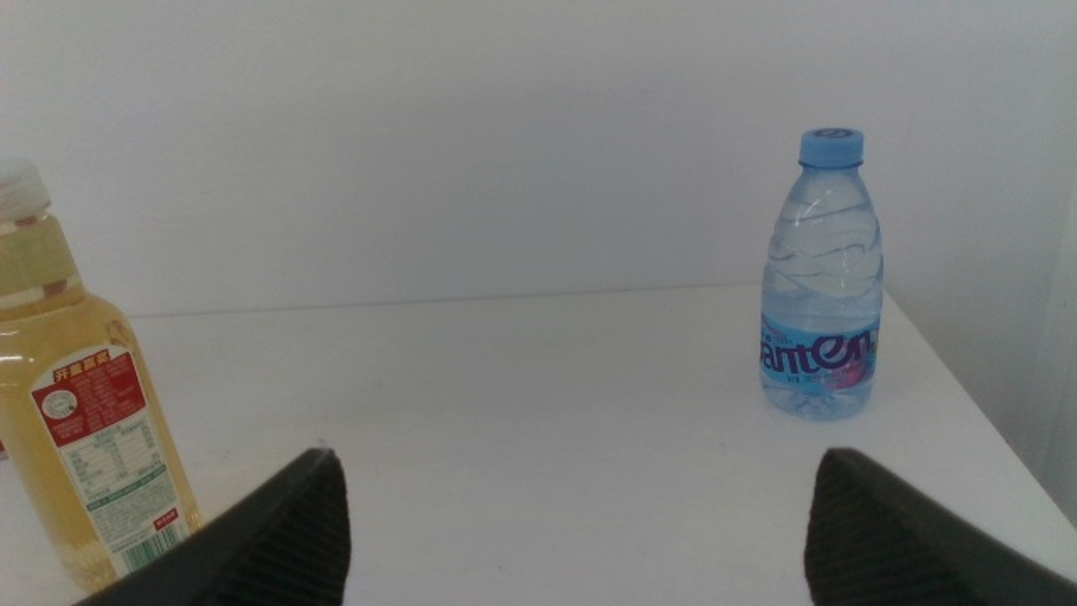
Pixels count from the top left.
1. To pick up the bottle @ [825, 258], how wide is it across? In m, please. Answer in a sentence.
For the bottle @ [825, 258], the width is 0.063 m.
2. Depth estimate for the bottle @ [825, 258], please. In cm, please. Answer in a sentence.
The range from the camera to the bottle @ [825, 258] is 41.5 cm.
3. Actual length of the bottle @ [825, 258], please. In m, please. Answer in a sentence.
The true length of the bottle @ [825, 258], not its pixel size, is 0.166 m.
